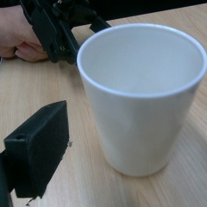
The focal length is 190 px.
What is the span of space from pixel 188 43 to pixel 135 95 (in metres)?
0.058

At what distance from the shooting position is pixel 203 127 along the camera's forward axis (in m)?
0.182

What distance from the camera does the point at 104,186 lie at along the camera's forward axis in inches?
6.13

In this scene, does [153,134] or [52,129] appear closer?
[52,129]

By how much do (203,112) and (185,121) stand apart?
0.082 ft

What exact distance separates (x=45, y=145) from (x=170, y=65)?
0.334 feet

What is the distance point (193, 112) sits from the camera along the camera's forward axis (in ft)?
0.644

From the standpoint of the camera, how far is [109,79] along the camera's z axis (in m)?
0.146

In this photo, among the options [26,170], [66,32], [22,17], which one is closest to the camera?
[26,170]

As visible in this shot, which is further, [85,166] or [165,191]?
[85,166]

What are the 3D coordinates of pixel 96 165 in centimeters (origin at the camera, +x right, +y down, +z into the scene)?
(-0.6, 5.5, 17.0)

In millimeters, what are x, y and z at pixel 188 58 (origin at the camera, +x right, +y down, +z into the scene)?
(54, -29, 115)

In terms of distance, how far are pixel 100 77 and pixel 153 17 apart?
0.973 feet

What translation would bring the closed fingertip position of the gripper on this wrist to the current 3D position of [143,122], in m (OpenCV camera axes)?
(0.001, 0.004, -0.014)

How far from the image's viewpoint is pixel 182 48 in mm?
117

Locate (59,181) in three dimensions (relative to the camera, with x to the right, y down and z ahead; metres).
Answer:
(-0.037, 0.067, 0.164)

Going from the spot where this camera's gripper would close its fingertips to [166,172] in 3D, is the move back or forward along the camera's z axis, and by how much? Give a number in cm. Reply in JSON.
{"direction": "forward", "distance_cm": 4.6}

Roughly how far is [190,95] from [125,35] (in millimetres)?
67

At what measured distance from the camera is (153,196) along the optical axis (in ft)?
0.477

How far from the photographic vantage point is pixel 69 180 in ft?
0.535

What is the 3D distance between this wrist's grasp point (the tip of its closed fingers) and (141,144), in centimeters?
2.0

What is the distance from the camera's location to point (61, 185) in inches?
6.34

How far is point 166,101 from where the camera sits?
0.275 ft

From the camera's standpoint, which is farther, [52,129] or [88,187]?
[88,187]

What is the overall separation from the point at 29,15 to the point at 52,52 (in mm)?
52

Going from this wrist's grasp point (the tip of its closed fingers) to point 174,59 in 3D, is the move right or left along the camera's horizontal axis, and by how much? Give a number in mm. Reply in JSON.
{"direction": "right", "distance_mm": 29}

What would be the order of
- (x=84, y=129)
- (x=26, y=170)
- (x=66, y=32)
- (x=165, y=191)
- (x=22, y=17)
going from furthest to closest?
(x=22, y=17) > (x=66, y=32) > (x=84, y=129) > (x=165, y=191) > (x=26, y=170)
